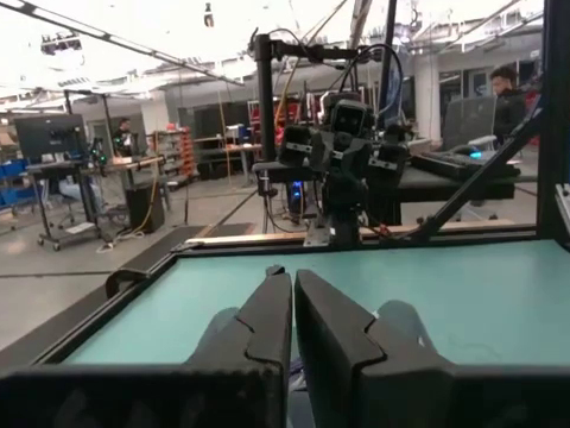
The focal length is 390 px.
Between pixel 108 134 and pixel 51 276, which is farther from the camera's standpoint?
pixel 108 134

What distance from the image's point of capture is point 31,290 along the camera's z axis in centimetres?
330.6

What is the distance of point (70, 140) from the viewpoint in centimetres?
444.8

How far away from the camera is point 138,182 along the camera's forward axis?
5.21 meters

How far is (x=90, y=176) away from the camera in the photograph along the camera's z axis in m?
4.87

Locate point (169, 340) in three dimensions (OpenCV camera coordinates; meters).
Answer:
(-0.160, 0.174, 0.518)

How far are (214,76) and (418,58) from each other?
2.79 m

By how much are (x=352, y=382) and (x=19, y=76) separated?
6.50 meters

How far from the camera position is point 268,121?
1178 millimetres

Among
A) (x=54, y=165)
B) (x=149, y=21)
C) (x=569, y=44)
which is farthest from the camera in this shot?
(x=149, y=21)

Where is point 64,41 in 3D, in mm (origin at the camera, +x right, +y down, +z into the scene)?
(-3037, -2384, 5084)

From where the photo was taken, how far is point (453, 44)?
5.11m

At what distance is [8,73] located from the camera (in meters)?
4.99

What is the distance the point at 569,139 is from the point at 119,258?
399.8 centimetres

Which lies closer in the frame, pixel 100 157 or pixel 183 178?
pixel 100 157

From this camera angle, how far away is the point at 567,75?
654 mm

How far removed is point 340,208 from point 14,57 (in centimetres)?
604.9

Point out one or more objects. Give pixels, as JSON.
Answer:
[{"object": "person", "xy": [504, 101]}]
